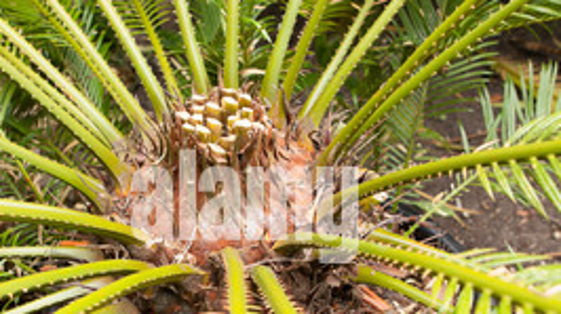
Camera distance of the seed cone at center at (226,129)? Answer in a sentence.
Measured from the camera, the seed cone at center at (226,129) is 729 mm away.
